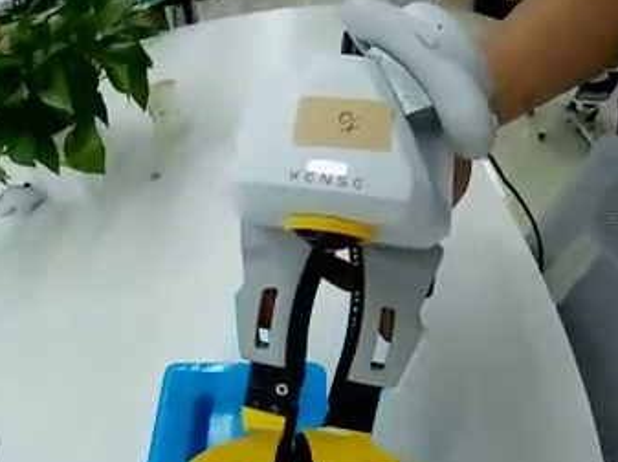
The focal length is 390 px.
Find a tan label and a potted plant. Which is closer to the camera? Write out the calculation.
Tan label: pixel (329, 121), depth ≈ 9.7 cm
Potted plant: pixel (22, 103), depth ≈ 35.9 cm
Compare the depths: 9.7 < 35.9
Answer: tan label
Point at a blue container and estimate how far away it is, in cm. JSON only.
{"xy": [198, 411], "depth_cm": 29.9}
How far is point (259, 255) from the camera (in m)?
0.168
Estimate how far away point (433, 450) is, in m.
0.255
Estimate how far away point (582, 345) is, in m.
0.325
